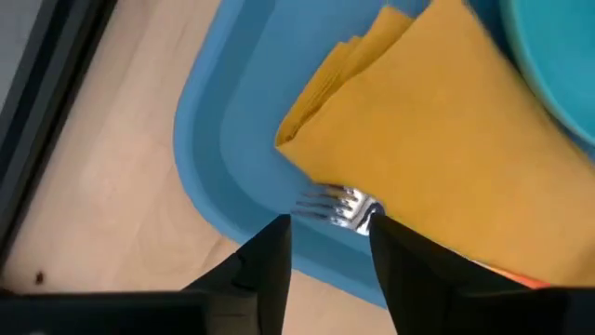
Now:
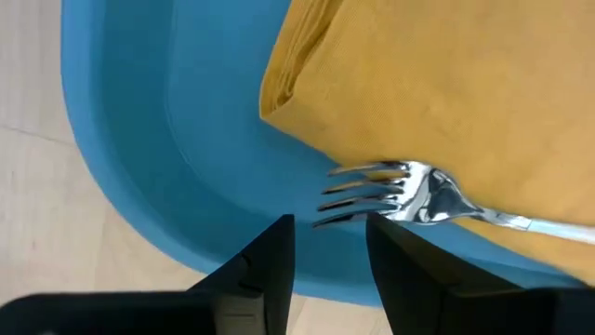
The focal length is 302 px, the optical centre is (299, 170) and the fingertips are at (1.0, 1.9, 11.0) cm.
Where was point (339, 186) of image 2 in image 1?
[312, 196]
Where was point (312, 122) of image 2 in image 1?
[303, 155]
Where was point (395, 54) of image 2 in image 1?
[355, 126]
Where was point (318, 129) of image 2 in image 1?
[305, 159]
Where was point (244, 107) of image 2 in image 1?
[265, 138]
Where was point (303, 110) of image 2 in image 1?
[299, 147]
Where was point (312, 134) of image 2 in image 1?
[302, 161]
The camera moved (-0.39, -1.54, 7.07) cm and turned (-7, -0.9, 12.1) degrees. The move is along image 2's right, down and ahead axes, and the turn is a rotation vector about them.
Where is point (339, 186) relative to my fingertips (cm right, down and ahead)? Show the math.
Same point in image 1: (312, 196)
Lens distortion: small
With the camera's turn undone = (312, 196) rotated by (7, 0.9, -12.1) degrees = (318, 156)
Parallax in y = 156 − 186 = -30 px
Pixels from centre = 156 − 170 = -14 px
Depth = (focal length × move down − pixels from centre × move ahead) / parallax = (302 × (-1.54) − (-14) × 7.07) / (-30) = (-465.08 − (-98.98)) / (-30) = -366.1 / (-30) = 12.2 cm
Right of the camera = (x − centre x) × depth / focal length = (339 − 299) × 12.2 / 302 = 1.6 cm
Down from the camera = (y − centre y) × depth / focal length = (186 − 170) × 12.2 / 302 = 0.6 cm
From the fingertips = (right, down, depth) − fingertips = (1.6, 0.6, 12.2) − (1.0, 1.9, 11.0) = (0.6, -1.3, 1.2) cm
Would the fingertips close on that exact spot? no
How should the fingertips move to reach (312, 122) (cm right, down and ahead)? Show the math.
Same point in image 1: (303, 155)
Lens distortion: small, but the point shifts too little to triangulate reliably
Depth ≈ 9.3 cm
Right of the camera = (x − centre x) × depth / focal length = (312 − 299) × 9.3 / 302 = 0.4 cm
Down from the camera = (y − centre y) × depth / focal length = (122 − 170) × 9.3 / 302 = -1.5 cm
From the fingertips = (right, down, depth) − fingertips = (0.4, -1.5, 9.3) − (1.0, 1.9, 11.0) = (-0.6, -3.4, -1.7) cm
Would the fingertips close on that exact spot? no
